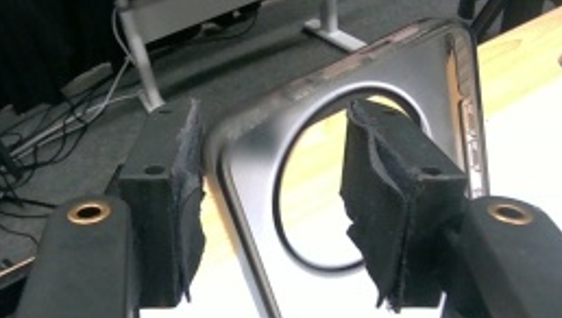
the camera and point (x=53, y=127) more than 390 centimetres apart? no
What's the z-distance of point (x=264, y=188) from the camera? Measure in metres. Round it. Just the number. 0.13
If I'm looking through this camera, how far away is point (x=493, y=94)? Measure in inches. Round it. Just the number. 16
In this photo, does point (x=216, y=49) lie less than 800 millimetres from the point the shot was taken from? no
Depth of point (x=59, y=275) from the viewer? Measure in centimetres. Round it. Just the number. 6
